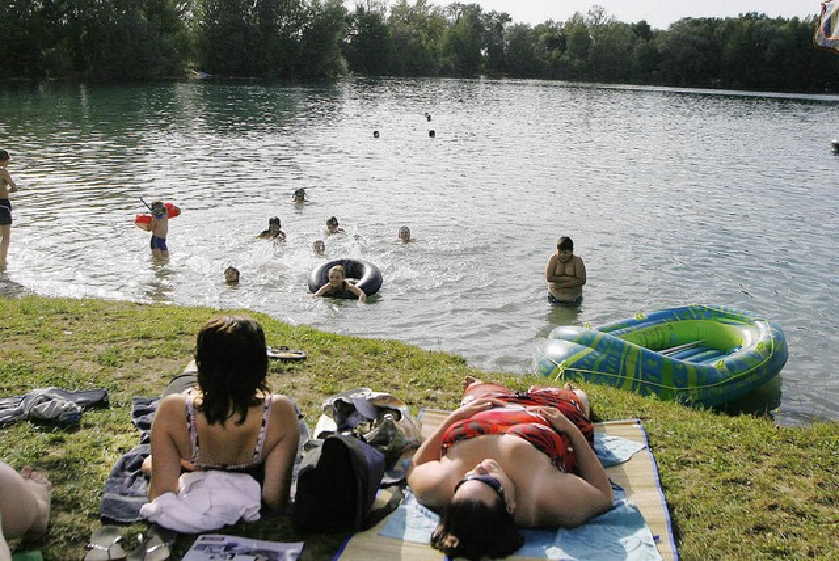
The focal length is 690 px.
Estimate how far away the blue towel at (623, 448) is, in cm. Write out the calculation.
Edges: (594, 437), (645, 448)
True size ≈ 36.9 cm
Size in the image = sqrt((645 - 594)^2 + (448 - 437)^2) = 52 px
Distance = focal length * true size / size in the image = 690 * 36.9 / 52 = 489.6 cm
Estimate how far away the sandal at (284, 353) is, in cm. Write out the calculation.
Edges: (267, 353), (306, 355)
True size ≈ 37.7 cm
Size in the image = sqrt((306 - 267)^2 + (355 - 353)^2) = 39 px
Distance = focal length * true size / size in the image = 690 * 37.7 / 39 = 667.0 cm
